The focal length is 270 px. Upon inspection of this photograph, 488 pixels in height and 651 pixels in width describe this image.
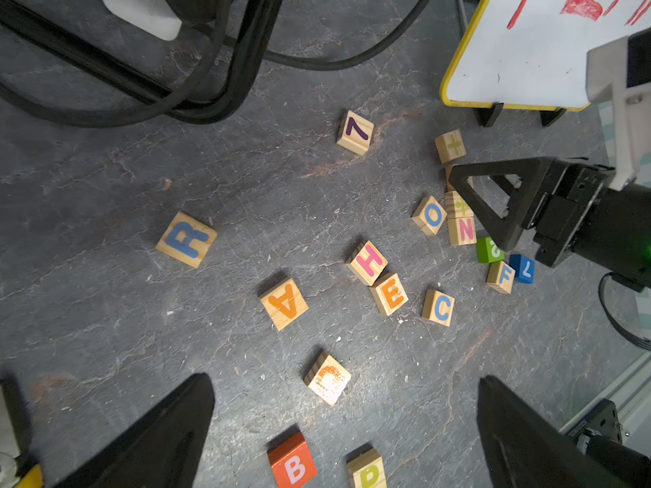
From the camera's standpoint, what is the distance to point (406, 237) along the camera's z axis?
0.961 ft

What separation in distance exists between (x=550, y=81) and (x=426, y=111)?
182 mm

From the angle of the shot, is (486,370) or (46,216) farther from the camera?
(486,370)

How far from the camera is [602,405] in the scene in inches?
15.77

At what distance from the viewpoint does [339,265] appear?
0.262 metres

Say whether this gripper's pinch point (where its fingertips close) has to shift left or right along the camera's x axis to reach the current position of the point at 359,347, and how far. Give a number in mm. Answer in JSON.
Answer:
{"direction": "right", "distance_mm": 27}

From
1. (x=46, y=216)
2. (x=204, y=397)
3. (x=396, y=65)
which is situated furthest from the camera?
(x=396, y=65)

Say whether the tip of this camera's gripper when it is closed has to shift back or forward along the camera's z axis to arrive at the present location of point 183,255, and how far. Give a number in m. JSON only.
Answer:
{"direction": "forward", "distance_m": 0.106}

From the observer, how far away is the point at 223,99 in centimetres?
20.0

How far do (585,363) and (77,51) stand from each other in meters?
0.674

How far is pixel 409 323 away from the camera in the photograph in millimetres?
287

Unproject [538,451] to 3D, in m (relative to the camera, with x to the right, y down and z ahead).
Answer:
(0.052, 0.047, 0.064)

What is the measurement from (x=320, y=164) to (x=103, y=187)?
0.547 feet

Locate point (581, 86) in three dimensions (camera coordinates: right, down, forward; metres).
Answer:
(0.374, -0.215, 0.368)

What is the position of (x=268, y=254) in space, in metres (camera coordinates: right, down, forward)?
(-0.048, 0.008, 0.238)

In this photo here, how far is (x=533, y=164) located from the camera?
20.1 centimetres

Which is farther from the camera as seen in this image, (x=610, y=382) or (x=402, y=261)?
(x=610, y=382)

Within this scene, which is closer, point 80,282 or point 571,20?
point 80,282

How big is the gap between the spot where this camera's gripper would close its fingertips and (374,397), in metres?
0.197

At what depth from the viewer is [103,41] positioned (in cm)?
20.5

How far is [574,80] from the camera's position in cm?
34.9

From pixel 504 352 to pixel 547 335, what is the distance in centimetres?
9.6

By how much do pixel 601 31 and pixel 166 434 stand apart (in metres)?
0.522

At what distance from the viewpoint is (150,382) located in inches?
7.99

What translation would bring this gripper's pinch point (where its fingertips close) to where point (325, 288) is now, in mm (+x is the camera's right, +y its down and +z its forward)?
(-5, -9, 159)

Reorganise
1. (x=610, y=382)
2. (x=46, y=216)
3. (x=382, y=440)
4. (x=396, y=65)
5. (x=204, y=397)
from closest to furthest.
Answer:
(x=204, y=397) → (x=46, y=216) → (x=382, y=440) → (x=396, y=65) → (x=610, y=382)

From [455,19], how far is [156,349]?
0.482 metres
